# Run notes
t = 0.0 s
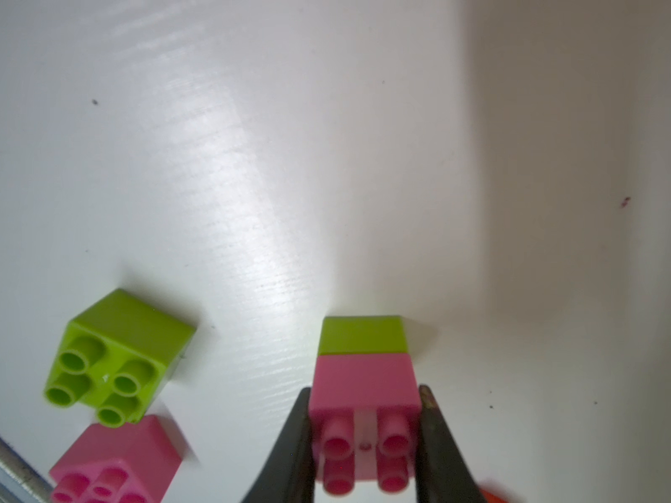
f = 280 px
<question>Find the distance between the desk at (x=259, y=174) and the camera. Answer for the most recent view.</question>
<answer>3.8 inches</answer>
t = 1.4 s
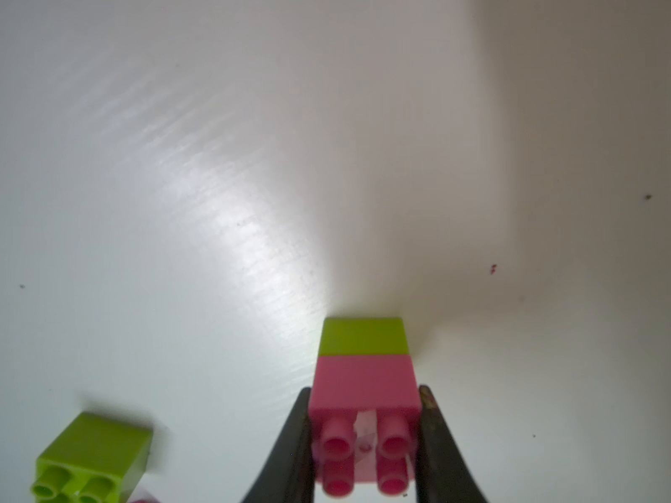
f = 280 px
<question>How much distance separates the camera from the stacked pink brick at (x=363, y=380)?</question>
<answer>3.3 inches</answer>
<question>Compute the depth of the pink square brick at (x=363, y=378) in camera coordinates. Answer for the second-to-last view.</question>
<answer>3.3 inches</answer>
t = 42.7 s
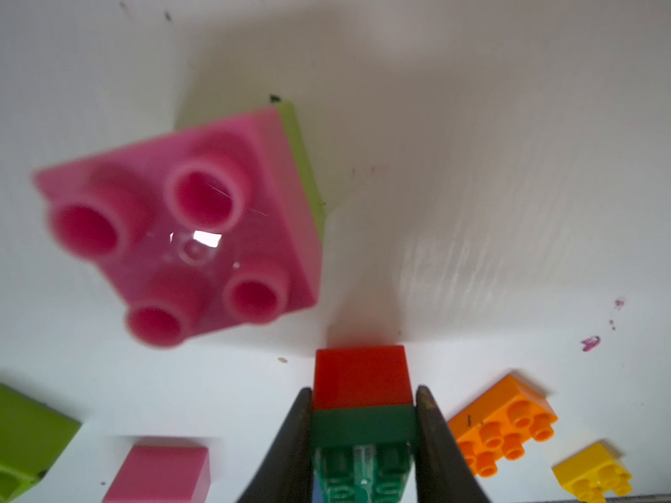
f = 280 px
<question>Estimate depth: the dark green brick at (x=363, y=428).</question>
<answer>3.2 inches</answer>
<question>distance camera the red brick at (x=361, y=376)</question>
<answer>3.6 inches</answer>
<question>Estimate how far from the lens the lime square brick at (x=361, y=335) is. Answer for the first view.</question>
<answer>4.0 inches</answer>
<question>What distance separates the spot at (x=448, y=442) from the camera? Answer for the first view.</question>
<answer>2.8 inches</answer>
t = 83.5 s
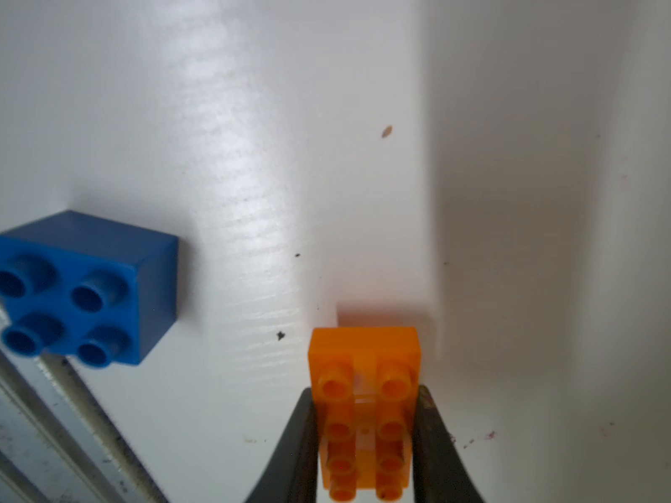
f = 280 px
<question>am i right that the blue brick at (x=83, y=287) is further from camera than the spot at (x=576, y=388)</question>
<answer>no</answer>
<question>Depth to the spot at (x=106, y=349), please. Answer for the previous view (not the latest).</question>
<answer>4.4 inches</answer>
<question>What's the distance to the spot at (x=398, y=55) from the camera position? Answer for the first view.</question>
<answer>3.2 inches</answer>
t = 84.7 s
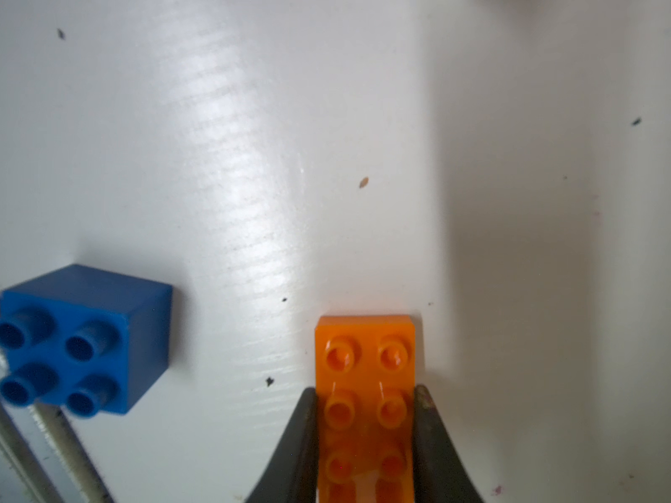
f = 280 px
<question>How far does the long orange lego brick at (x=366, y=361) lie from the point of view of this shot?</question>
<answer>3.4 inches</answer>
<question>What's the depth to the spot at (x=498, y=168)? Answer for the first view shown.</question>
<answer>3.7 inches</answer>
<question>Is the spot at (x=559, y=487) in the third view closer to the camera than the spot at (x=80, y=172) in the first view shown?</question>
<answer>no</answer>
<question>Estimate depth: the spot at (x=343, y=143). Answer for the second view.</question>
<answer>3.6 inches</answer>
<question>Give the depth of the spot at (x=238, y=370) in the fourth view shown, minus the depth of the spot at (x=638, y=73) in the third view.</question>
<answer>1.9 inches</answer>
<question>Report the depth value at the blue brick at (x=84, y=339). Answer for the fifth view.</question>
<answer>3.2 inches</answer>
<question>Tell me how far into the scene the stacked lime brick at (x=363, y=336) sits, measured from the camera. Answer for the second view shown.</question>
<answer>4.0 inches</answer>
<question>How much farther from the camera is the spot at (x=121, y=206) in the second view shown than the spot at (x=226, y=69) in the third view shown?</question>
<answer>1.1 inches</answer>
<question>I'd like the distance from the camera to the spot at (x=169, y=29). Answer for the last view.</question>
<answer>3.1 inches</answer>
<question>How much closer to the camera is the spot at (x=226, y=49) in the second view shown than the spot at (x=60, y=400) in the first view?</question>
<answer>1.1 inches</answer>
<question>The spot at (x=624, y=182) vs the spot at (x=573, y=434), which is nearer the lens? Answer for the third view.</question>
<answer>the spot at (x=624, y=182)</answer>
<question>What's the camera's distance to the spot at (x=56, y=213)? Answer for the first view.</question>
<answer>4.0 inches</answer>
